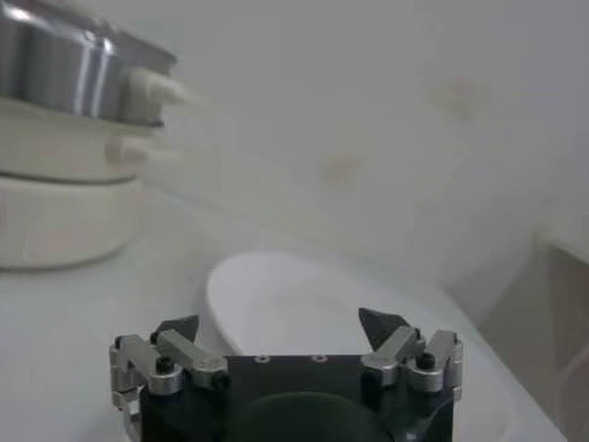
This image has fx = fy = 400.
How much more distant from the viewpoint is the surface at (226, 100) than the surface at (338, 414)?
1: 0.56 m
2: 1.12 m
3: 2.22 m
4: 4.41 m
1
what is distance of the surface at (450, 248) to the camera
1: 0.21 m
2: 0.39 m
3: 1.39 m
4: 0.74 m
4
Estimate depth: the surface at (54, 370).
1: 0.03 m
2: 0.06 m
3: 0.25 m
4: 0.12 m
3
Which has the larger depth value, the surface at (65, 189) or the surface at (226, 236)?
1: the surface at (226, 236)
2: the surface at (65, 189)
1
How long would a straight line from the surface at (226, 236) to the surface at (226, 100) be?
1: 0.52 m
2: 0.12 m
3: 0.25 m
3
